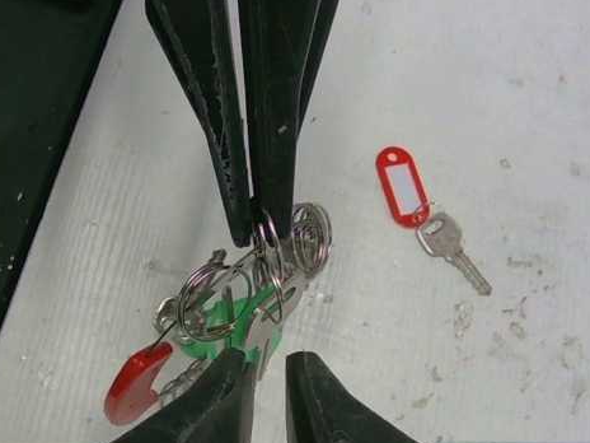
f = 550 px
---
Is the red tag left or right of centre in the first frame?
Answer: Right.
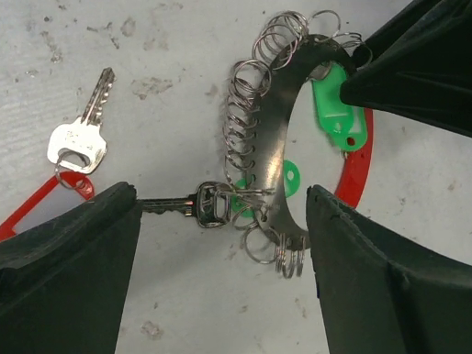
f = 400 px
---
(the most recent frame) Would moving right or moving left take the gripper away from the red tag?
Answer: Right.
